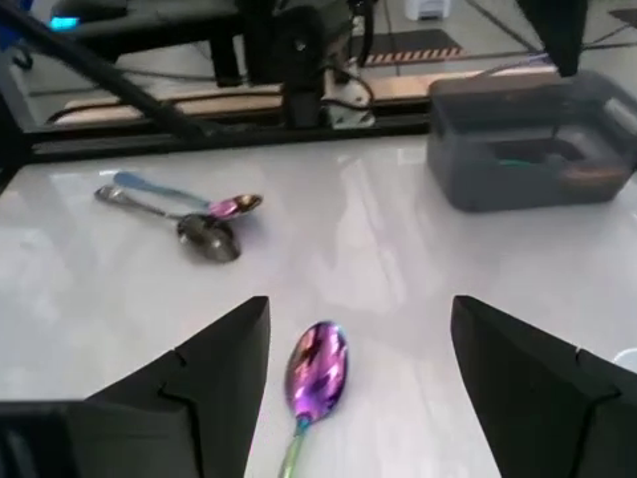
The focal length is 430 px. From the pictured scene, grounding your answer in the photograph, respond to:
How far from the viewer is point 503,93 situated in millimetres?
489

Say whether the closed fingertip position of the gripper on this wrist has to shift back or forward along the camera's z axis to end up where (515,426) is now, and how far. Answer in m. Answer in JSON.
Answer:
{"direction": "back", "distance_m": 0.031}

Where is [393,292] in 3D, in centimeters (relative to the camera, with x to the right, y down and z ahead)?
(6.3, 4.5, 36.1)

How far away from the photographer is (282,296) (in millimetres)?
364

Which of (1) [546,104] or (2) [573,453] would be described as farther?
(1) [546,104]

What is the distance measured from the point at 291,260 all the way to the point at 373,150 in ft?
0.638

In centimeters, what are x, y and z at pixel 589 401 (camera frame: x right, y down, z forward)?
(3.8, 2.3, 6.0)

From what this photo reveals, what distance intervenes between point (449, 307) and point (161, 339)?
0.753 feet

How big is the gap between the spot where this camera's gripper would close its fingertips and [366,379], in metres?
0.214

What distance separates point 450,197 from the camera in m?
0.432

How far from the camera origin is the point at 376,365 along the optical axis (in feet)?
1.030

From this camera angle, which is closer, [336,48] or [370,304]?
[370,304]

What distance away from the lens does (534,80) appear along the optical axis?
1.592 ft

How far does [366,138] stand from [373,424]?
0.349 metres

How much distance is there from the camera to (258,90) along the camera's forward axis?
61.6cm

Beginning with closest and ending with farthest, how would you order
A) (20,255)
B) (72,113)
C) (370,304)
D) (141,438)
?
(141,438), (370,304), (20,255), (72,113)

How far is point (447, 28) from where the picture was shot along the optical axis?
3196mm

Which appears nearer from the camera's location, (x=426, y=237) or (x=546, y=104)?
(x=426, y=237)

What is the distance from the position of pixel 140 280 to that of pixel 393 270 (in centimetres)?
22.3

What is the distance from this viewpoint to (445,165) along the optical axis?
0.426 m

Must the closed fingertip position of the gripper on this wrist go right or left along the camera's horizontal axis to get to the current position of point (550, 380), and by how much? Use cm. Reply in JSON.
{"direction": "right", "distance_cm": 2.5}

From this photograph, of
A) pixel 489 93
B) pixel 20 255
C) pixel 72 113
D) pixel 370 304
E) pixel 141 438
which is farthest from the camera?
pixel 72 113

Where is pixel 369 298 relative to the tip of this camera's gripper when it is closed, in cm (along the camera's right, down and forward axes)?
(3.1, 3.0, 24.9)

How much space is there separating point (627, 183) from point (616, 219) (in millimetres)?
65

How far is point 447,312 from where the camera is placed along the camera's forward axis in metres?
0.344

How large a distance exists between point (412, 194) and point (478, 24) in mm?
3384

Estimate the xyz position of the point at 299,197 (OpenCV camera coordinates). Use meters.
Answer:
(-0.020, -0.044, 0.457)
